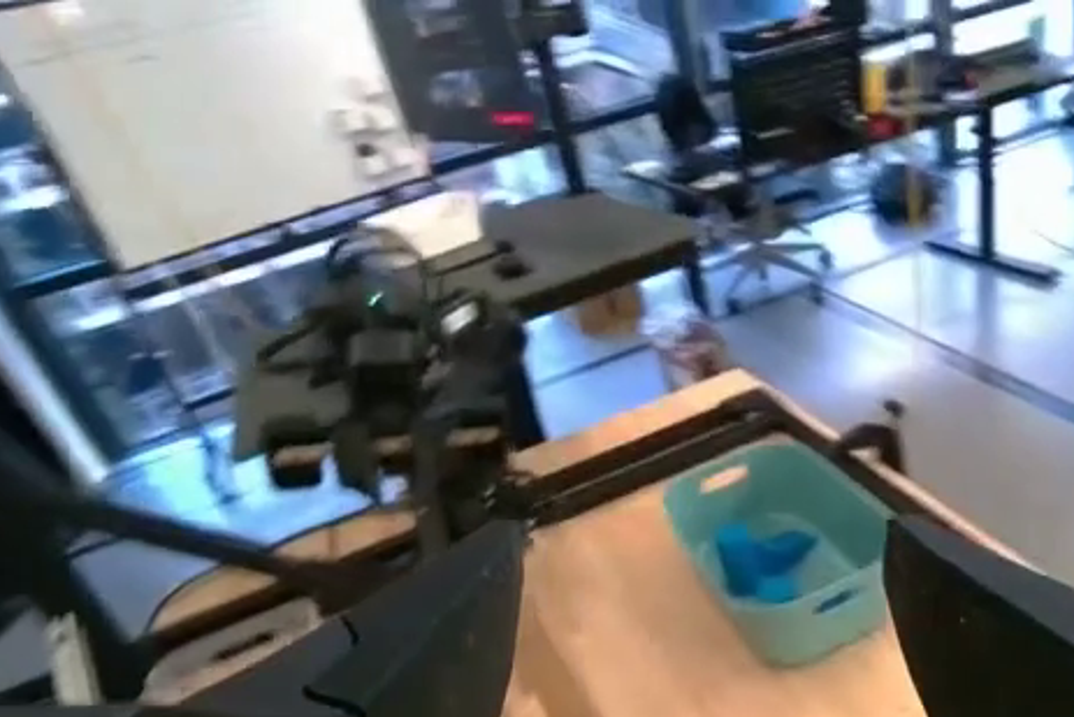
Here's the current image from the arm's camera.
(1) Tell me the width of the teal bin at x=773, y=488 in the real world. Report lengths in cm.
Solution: 16.4
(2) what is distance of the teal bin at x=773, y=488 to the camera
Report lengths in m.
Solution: 0.735
